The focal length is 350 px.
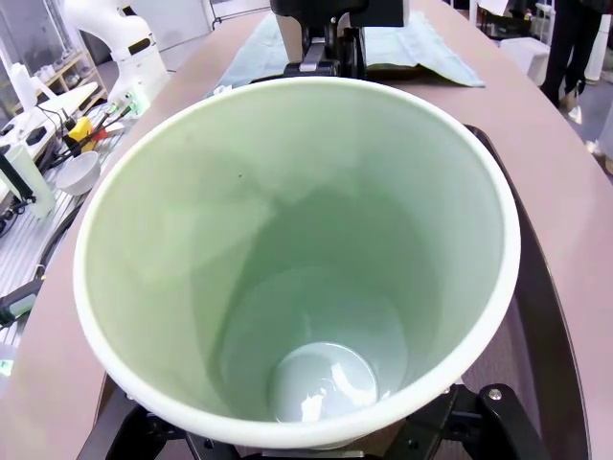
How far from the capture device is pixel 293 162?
13.3 cm

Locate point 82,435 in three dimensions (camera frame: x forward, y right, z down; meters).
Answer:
(0.185, -0.166, 0.144)

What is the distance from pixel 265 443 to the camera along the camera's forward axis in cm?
5.4

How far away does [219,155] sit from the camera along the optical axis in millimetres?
123

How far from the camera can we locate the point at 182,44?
355.8cm

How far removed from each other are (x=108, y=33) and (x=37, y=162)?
403mm

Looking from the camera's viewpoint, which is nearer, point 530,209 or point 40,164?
point 530,209

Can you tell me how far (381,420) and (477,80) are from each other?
458 mm

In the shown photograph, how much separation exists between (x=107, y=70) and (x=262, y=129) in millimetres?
4721

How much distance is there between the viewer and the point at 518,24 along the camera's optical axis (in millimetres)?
1991

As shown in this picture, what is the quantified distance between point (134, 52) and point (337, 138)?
79.1 cm

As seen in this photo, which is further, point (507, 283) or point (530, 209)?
point (530, 209)

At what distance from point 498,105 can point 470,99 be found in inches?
1.39

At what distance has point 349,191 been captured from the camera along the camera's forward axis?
0.137m

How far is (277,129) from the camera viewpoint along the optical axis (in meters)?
0.126

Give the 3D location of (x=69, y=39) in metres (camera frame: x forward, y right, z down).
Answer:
(2.474, -2.427, -1.990)

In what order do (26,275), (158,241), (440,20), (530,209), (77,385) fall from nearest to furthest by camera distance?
(158,241)
(77,385)
(530,209)
(26,275)
(440,20)

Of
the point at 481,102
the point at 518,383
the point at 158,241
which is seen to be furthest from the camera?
the point at 481,102

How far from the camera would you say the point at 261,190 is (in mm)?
138

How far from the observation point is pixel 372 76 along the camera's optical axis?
1.389 ft

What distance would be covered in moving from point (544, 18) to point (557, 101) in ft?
3.287

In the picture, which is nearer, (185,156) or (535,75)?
(185,156)

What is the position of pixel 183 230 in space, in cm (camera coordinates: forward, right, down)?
(12.2, -4.7, -0.3)
